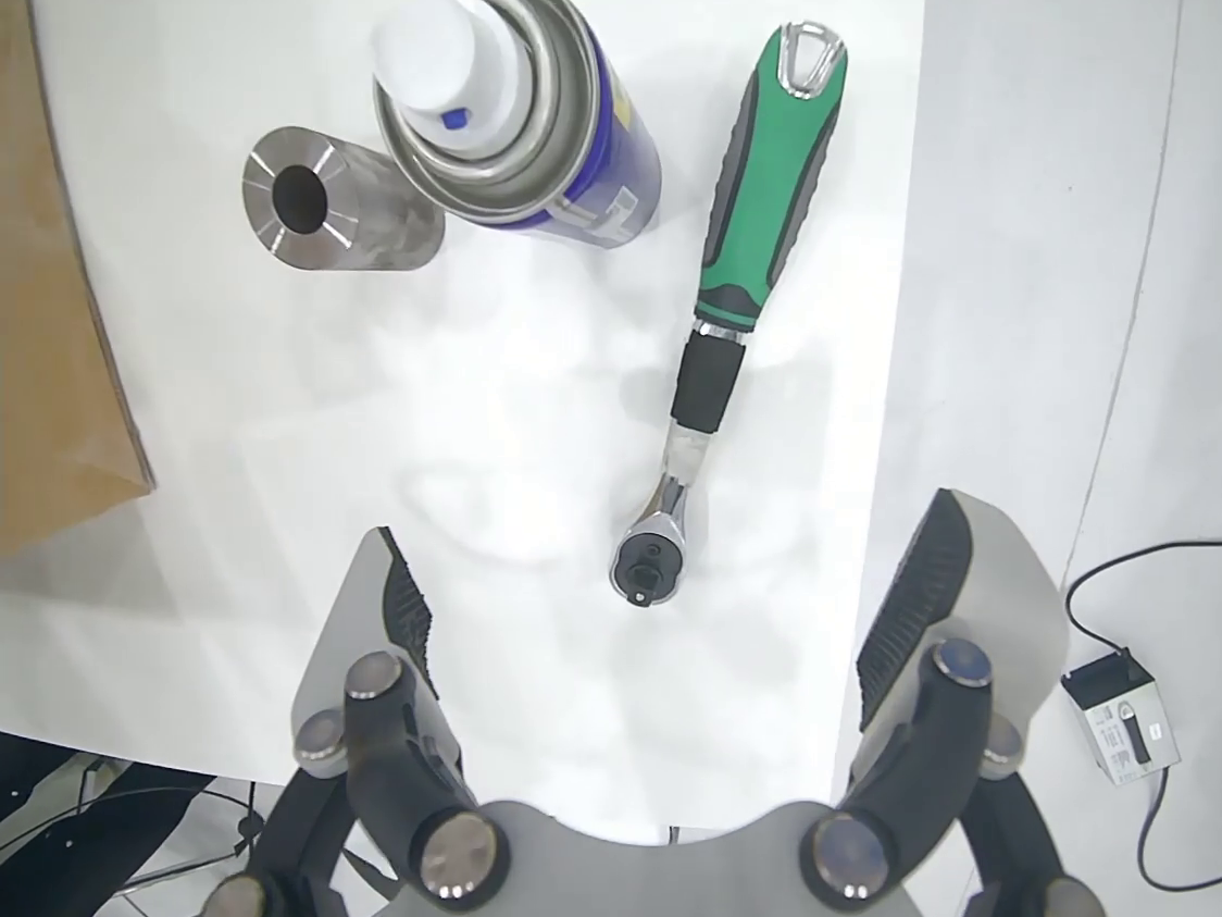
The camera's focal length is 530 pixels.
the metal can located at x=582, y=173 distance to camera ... 10.2 cm.
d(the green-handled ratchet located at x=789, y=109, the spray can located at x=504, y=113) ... 10.1 cm.
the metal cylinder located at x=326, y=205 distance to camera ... 14.9 cm.
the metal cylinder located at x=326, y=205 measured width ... 3.9 cm.
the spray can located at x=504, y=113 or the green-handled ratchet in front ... The spray can.
